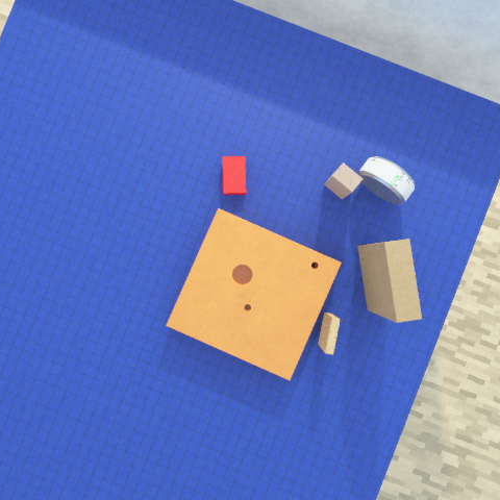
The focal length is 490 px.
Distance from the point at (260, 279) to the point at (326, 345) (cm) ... 14.0
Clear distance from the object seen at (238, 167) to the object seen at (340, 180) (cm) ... 12.8
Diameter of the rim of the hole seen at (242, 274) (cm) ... 3.2
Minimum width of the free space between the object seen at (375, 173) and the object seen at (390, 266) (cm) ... 6.3
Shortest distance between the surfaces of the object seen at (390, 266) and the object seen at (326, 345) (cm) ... 5.9
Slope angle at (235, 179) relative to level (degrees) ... 0
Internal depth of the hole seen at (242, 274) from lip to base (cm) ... 2.0
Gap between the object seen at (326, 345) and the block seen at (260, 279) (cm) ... 1.4
